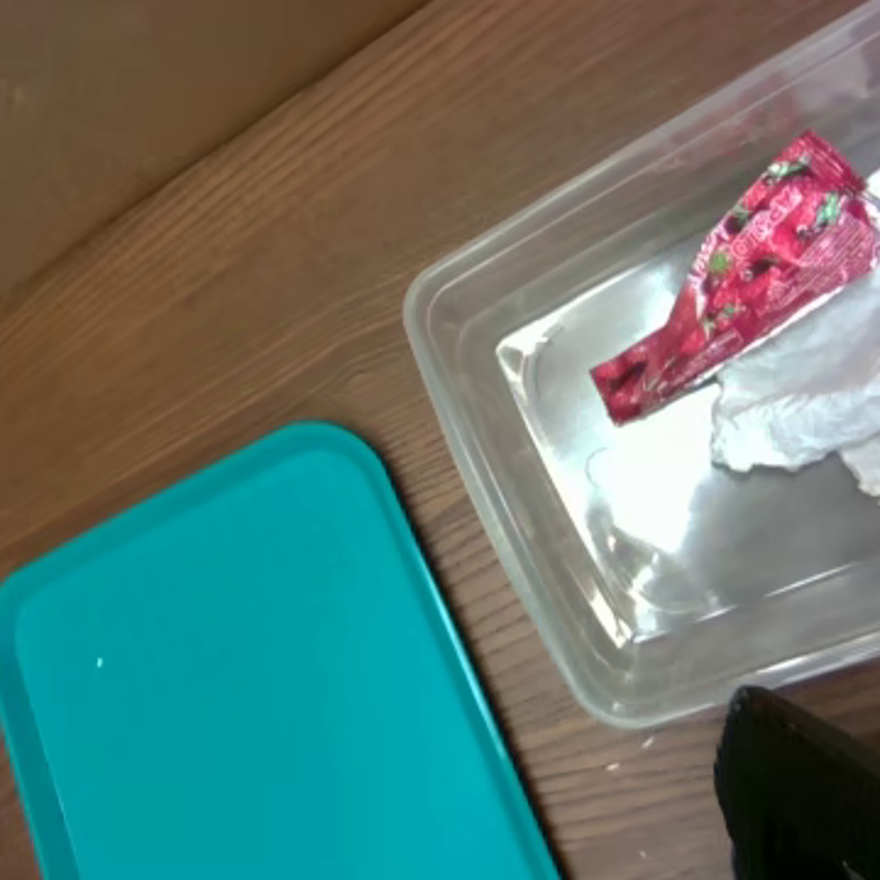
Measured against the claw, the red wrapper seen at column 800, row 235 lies right.
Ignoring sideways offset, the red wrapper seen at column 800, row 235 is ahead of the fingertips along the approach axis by 249mm.
